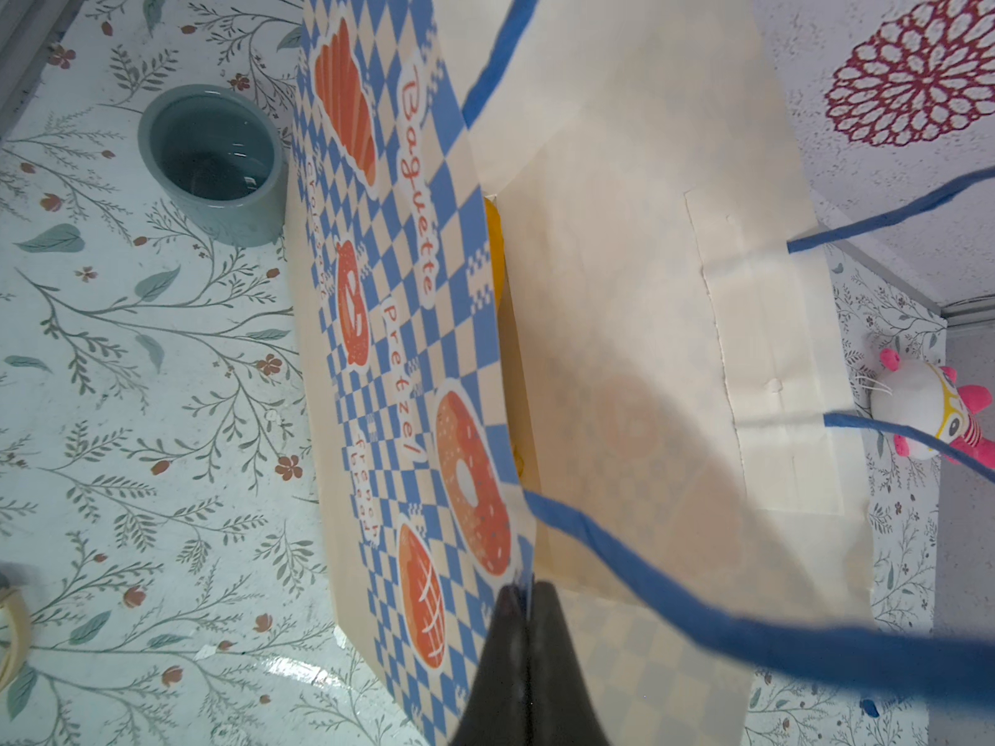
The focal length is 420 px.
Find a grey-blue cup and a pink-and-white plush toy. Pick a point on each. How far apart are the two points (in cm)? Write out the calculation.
Grey-blue cup: pixel (211, 148), depth ≈ 30.6 cm
Pink-and-white plush toy: pixel (920, 400), depth ≈ 53.5 cm
Gap across the image ≈ 76.1 cm
Depth gap = 53.5 − 30.6 = 22.9 cm
Total distance = √(gap across the image² + depth gap²) = √(76.1² + 22.9²) = 79.5 cm
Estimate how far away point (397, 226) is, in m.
0.123
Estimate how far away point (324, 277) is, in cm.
20.9
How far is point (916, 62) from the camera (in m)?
0.418
